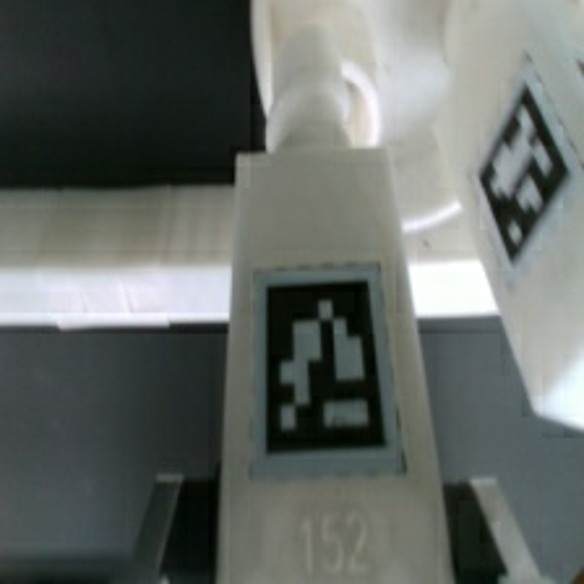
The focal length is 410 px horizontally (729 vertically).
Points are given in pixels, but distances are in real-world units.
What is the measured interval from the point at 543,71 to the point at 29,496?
38.0 centimetres

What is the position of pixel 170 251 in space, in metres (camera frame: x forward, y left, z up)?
(0.178, 0.054, 0.009)

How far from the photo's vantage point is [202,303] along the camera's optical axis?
0.599 feet

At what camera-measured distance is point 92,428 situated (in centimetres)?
28.7

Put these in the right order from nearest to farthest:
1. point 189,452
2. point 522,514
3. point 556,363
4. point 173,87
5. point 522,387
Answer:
point 556,363
point 173,87
point 522,387
point 189,452
point 522,514

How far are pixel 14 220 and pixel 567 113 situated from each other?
0.209 meters

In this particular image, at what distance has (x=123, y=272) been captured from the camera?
0.575 ft

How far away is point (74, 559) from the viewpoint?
390mm

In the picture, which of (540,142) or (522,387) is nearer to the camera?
(540,142)

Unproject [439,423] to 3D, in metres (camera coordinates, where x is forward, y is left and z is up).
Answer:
(0.282, -0.098, -0.052)

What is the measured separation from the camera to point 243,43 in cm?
16.3

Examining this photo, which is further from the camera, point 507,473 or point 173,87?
point 507,473

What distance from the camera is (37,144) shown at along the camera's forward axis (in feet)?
0.606

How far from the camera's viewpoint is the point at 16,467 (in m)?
0.311

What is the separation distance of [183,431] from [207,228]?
13.4 centimetres

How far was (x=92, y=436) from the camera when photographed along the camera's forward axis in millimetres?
292

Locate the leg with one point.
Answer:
(319,222)

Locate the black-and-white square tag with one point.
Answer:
[324,366]

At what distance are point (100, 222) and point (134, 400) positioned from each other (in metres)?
0.106
